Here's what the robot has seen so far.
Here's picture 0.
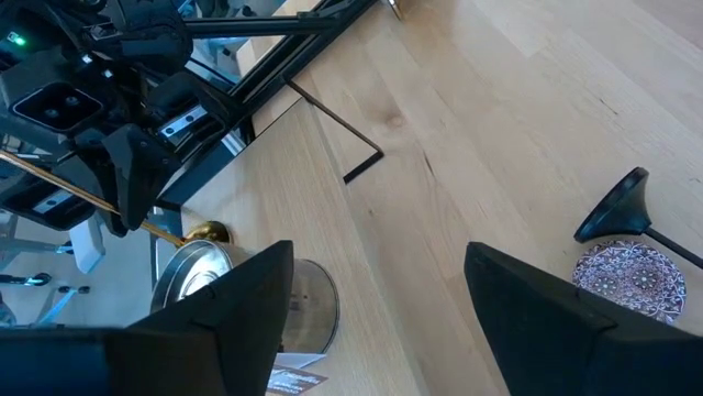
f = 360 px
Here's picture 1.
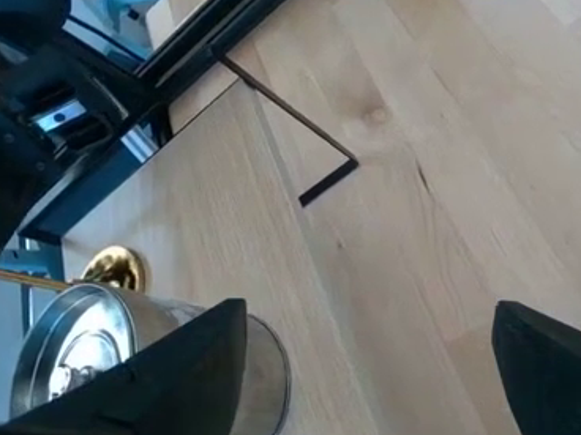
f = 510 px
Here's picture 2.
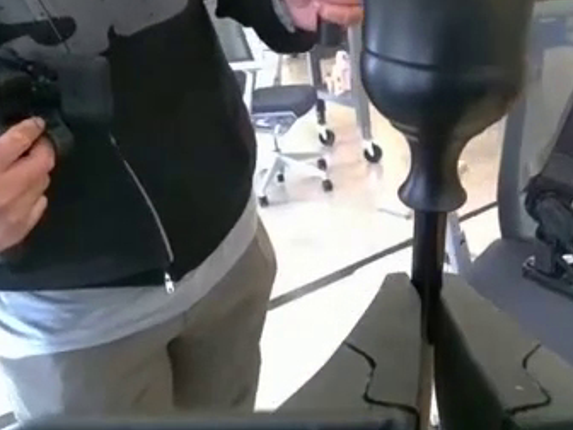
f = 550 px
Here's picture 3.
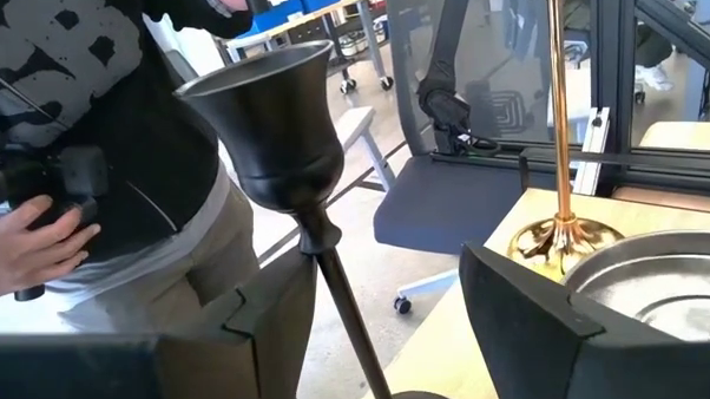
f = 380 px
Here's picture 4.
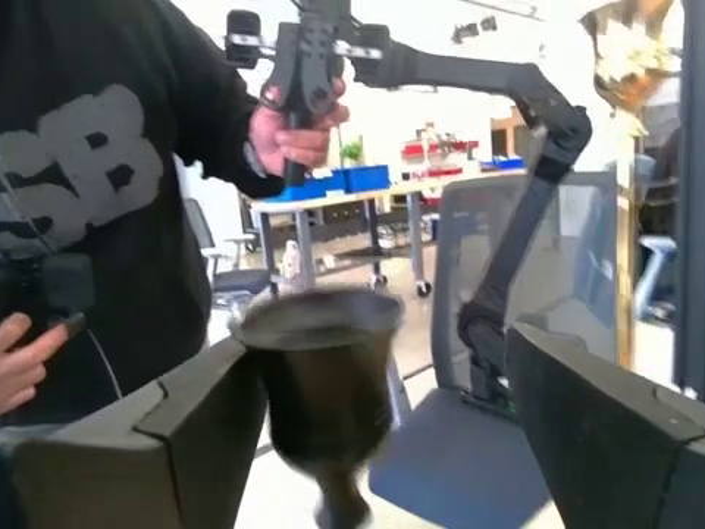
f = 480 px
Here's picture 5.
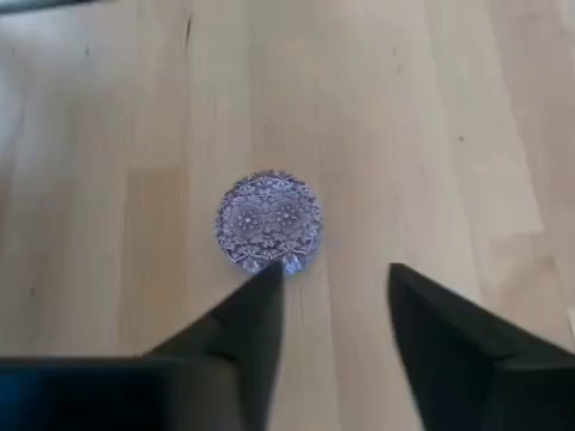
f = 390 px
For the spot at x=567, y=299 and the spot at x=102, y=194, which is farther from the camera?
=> the spot at x=102, y=194
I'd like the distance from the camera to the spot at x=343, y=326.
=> 24.3 cm
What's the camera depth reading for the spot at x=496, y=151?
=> 26.0 cm
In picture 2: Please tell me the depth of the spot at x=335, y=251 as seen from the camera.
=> 262.2 cm
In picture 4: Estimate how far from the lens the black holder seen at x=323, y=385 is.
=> 8.6 cm
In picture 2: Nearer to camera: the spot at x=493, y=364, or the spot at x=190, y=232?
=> the spot at x=493, y=364
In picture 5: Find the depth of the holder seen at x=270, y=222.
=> 23.0 cm
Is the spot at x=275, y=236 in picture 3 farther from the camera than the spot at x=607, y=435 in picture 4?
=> yes
